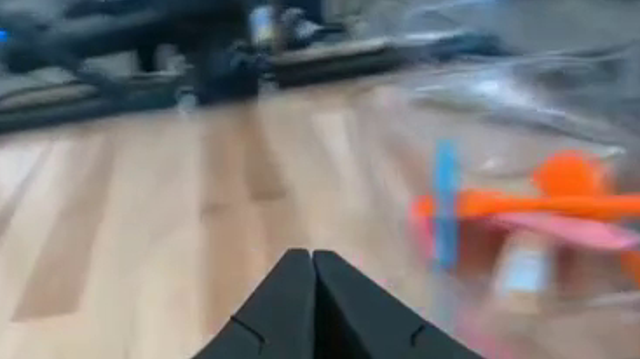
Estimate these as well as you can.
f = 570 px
Q1. What depth would a depth sensor at the camera report for pixel (320, 225)? Round it.
A1. 46 cm.

Q2. What depth would a depth sensor at the camera report for pixel (47, 304)? Round it.
A2. 39 cm.

Q3. What depth would a depth sensor at the camera report for pixel (218, 281)? Round it.
A3. 40 cm.

Q4. What depth would a depth sensor at the camera report for pixel (605, 147)? Round it.
A4. 54 cm.

Q5. What depth would a depth sensor at the camera report for pixel (602, 295)? Round it.
A5. 36 cm.

Q6. What depth would a depth sensor at the camera report for pixel (492, 58)? Round it.
A6. 79 cm.

Q7. Depth reading at pixel (381, 86)? Round it.
A7. 75 cm.

Q8. How far is it from pixel (320, 225) over to pixel (381, 86)? Round it.
A8. 34 cm.

